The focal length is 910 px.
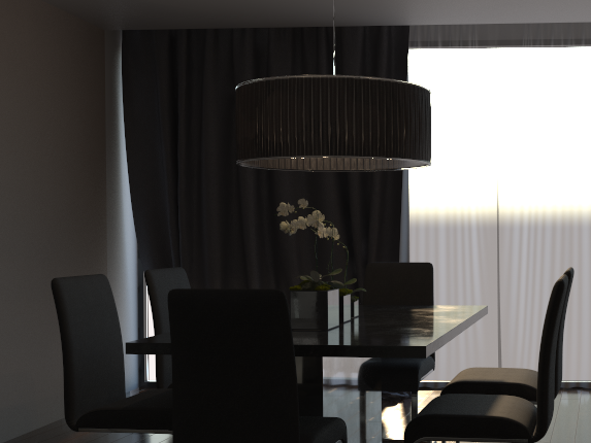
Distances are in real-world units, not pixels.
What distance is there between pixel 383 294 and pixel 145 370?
271 centimetres

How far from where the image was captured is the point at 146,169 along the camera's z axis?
22.3 ft

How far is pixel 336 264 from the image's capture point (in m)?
6.41

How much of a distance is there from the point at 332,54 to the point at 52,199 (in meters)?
2.08

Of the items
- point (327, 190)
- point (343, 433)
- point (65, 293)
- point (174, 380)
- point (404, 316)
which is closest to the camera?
point (174, 380)

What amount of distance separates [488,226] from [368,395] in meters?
2.63

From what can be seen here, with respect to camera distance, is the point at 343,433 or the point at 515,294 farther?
the point at 515,294

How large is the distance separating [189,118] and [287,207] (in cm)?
323

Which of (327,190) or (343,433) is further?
(327,190)

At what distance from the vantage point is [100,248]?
6.42 meters

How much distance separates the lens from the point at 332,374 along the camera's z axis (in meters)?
3.51

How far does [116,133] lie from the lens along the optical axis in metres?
6.67

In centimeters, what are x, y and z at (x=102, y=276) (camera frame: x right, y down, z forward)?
(-77, 23, 395)

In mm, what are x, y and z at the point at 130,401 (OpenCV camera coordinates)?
(-616, 689, 3653)

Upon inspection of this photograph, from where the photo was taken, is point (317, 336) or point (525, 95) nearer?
point (317, 336)

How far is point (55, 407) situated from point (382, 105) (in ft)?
10.9

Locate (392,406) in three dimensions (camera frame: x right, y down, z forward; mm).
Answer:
(616, 1195, 5835)

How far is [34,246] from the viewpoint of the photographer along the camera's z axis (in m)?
5.64

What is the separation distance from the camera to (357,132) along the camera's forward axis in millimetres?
3445

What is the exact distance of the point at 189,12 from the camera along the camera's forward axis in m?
5.92

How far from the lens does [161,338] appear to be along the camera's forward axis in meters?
3.35

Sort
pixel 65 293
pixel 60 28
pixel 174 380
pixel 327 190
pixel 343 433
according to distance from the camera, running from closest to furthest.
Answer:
pixel 174 380 → pixel 343 433 → pixel 65 293 → pixel 60 28 → pixel 327 190

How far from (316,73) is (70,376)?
3379 millimetres
